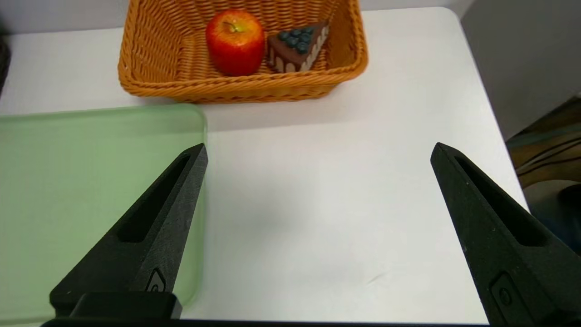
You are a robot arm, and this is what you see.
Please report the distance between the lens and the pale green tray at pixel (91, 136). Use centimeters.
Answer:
40.7 cm, roughly.
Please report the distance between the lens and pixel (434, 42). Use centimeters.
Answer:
46.1 cm, roughly.
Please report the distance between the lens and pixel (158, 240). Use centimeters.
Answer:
7.5 cm, roughly.
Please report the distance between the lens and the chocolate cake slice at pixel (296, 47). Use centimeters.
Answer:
38.2 cm, roughly.
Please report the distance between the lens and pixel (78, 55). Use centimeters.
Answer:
46.6 cm, roughly.
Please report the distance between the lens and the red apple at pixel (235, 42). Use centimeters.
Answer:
36.6 cm, roughly.
